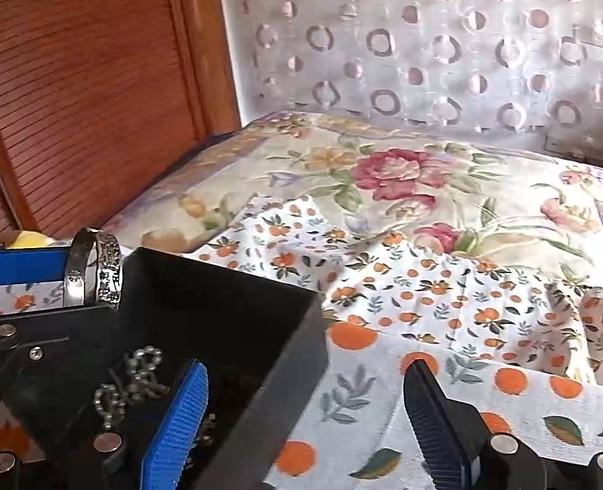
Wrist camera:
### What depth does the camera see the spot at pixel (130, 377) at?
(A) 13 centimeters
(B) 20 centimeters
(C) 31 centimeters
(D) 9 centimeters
(B)

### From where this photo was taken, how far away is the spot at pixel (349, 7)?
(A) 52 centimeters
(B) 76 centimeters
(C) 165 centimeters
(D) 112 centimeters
(C)

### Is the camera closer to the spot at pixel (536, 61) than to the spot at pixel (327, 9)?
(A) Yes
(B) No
(A)

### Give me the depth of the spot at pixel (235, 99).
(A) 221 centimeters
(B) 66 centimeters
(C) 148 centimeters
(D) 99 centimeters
(A)

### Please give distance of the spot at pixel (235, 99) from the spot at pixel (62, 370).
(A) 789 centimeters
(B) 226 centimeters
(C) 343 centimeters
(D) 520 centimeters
(B)

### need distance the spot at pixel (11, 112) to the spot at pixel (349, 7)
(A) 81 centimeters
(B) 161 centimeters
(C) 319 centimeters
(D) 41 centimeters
(B)

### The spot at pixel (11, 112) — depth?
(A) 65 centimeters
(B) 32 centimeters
(A)

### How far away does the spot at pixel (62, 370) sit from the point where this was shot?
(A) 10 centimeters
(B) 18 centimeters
(B)

